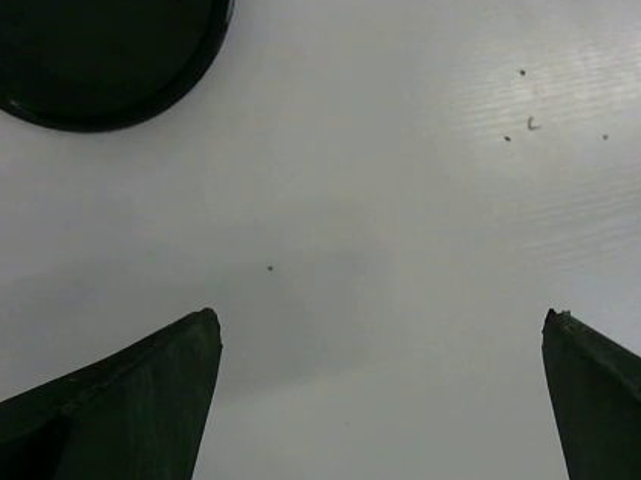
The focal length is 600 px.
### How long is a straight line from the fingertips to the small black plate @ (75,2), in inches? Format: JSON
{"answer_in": 9.6}

